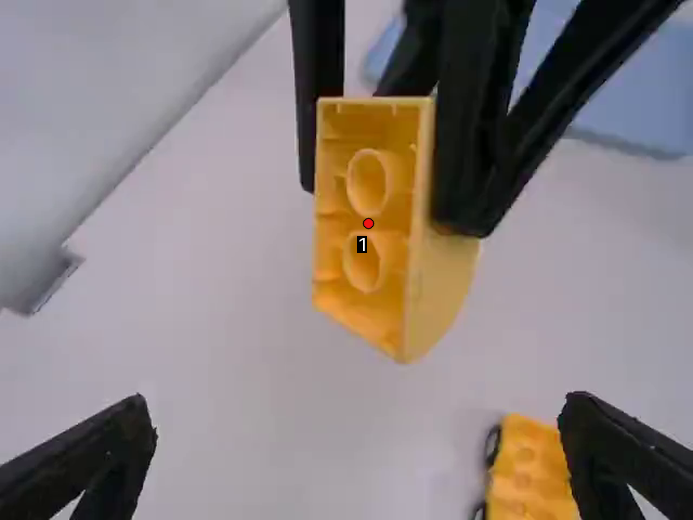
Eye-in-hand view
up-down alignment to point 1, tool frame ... 0.043 m up
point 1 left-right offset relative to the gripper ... 0.002 m right
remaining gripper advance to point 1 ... 0.008 m
